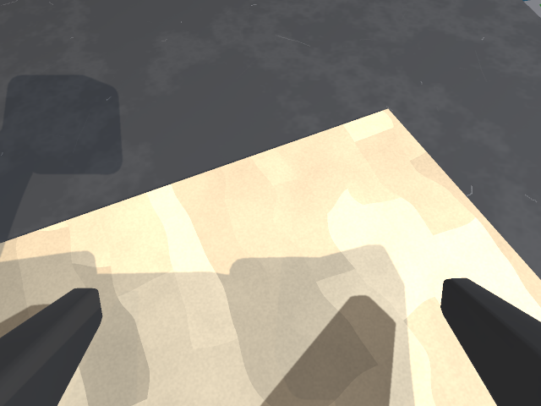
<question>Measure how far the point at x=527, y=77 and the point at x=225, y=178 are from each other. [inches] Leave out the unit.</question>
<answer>5.0</answer>
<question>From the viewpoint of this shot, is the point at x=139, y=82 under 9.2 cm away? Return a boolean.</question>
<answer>False</answer>
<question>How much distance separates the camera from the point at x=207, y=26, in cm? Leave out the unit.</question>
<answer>19.7</answer>
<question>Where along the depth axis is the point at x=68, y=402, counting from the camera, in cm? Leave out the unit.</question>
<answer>10.4</answer>
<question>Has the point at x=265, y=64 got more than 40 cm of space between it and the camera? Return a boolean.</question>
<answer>False</answer>
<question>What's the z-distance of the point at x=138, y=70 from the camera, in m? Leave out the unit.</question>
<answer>0.180</answer>
